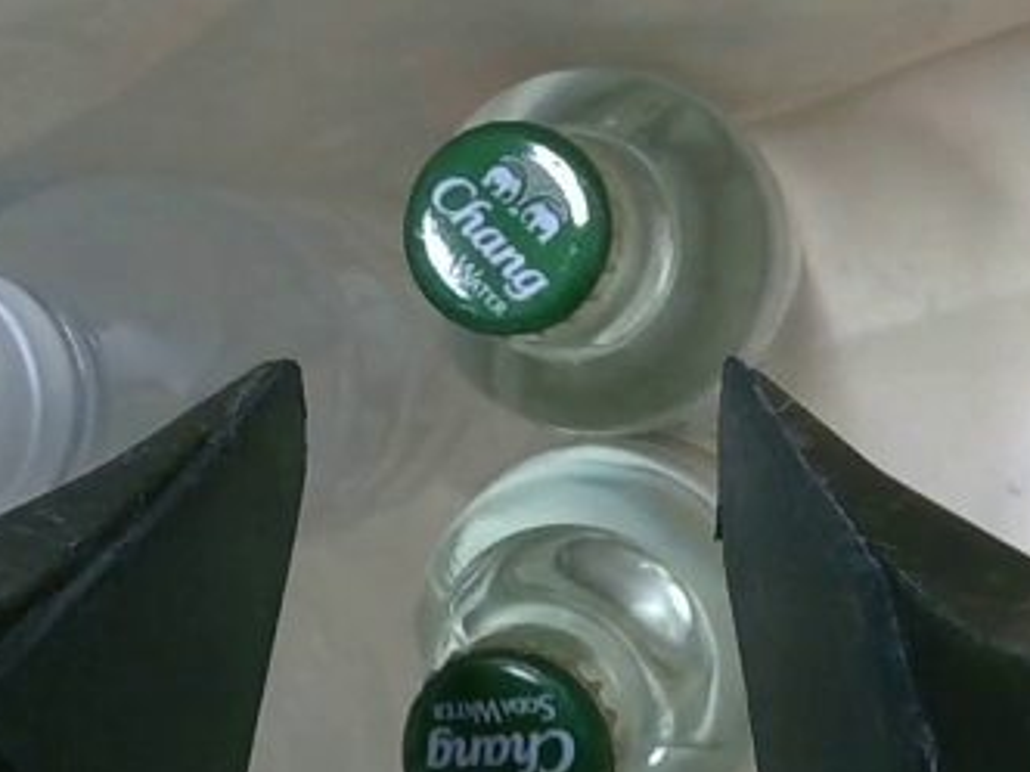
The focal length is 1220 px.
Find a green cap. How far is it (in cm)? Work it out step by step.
Location: (507, 754)
Endpoints: (404, 759), (612, 759)
Size in pixels = 612 - 404 = 208 px
True size ≈ 2.6 cm
Distance = focal length × true size / size in pixels = 1220 × 2.6 / 208 = 15.2 cm
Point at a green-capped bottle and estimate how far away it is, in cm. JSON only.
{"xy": [575, 711], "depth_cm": 14.7}
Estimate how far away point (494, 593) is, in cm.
17.8
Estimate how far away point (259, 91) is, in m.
0.196
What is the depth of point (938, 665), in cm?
6.4
